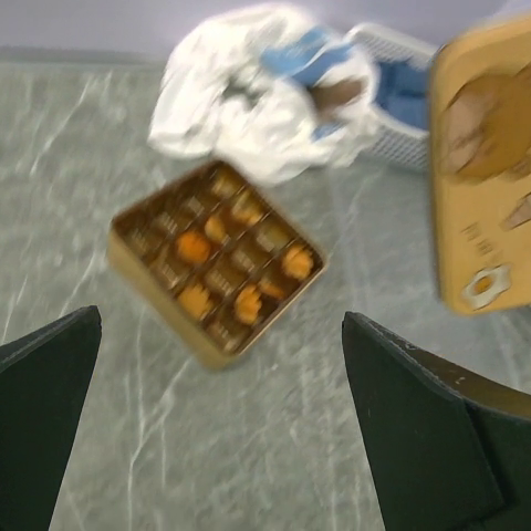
If I push the lid at 510,85 from its right side, will it move toward the centre or away from the centre of the photo?
toward the centre
Where should a robot be, right or left of the lid at 510,85, to pull it away from the side edge of the picture it's nearest?
left
